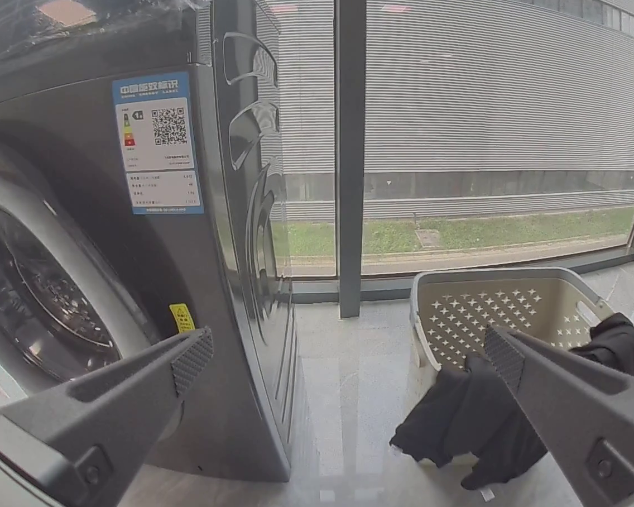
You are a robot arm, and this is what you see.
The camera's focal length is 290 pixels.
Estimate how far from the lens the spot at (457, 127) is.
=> around 77 centimetres
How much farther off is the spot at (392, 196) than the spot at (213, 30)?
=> around 73 centimetres
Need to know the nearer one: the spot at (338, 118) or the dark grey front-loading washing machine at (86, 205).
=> the dark grey front-loading washing machine at (86, 205)
